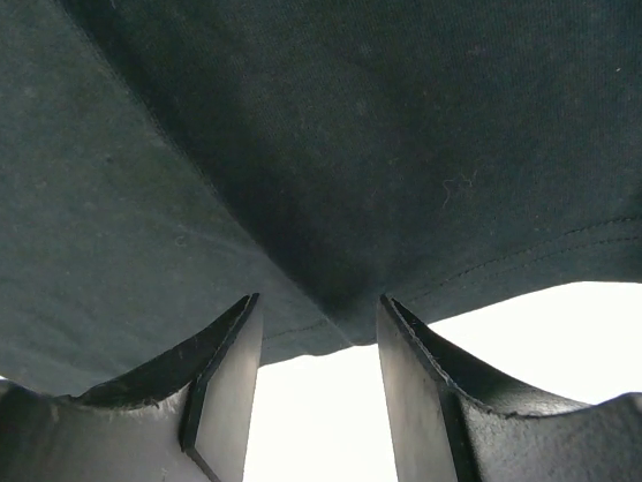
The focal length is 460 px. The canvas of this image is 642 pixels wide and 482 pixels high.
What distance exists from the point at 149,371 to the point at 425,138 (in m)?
0.086

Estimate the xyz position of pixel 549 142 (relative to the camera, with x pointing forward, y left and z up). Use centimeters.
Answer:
(11.7, -5.9, 2.6)

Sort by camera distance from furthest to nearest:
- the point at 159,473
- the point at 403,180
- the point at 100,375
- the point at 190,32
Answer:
the point at 100,375, the point at 403,180, the point at 190,32, the point at 159,473

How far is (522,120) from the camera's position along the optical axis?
11.3 centimetres

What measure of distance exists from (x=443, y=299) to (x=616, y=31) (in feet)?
0.325

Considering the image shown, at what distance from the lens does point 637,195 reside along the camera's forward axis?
12.7cm

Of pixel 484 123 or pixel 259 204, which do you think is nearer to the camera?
pixel 484 123

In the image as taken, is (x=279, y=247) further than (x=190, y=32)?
Yes

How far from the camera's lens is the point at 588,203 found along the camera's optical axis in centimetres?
13.1

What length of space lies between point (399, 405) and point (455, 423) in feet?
0.146

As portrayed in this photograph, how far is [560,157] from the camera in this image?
0.394 ft

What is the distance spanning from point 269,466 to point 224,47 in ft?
1.156

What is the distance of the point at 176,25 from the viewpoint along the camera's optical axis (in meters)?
0.107

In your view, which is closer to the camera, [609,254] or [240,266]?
[609,254]

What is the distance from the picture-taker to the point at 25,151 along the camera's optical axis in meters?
0.141

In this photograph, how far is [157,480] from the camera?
0.061 m

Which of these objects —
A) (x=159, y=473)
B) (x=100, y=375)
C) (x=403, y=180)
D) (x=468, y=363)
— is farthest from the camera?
(x=100, y=375)

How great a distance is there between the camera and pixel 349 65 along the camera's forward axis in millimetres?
110

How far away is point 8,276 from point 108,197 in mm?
81

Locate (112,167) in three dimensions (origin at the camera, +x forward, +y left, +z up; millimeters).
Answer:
(142, 66, 23)

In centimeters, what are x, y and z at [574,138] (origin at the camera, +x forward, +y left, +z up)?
(11.6, -6.5, 2.6)

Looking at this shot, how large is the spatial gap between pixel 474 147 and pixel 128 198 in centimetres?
11.1

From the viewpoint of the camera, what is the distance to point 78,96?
12.4cm
